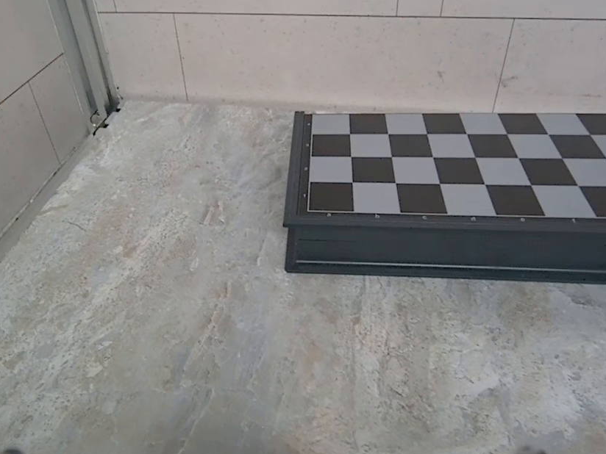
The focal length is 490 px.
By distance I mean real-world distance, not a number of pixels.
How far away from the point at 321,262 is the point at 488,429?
0.125 m

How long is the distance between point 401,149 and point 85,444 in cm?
25.3

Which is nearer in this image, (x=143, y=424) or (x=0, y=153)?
(x=143, y=424)

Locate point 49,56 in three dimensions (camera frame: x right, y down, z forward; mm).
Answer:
(-246, -154, 450)

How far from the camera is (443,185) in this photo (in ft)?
1.048

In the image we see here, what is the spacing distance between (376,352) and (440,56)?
0.285 meters

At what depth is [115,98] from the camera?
52.3cm

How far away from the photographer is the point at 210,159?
411 mm

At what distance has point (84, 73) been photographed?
1.610ft

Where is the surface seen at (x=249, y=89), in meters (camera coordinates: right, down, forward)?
(-0.058, -0.133, 0.501)

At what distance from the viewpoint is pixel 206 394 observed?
263 mm

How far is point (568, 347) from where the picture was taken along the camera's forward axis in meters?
0.282

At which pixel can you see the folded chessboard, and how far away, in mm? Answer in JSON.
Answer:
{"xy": [495, 175], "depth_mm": 326}

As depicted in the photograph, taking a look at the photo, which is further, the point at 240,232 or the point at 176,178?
the point at 176,178

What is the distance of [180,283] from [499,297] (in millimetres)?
196

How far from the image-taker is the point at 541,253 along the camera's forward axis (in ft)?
1.005

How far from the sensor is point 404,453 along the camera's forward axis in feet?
0.796
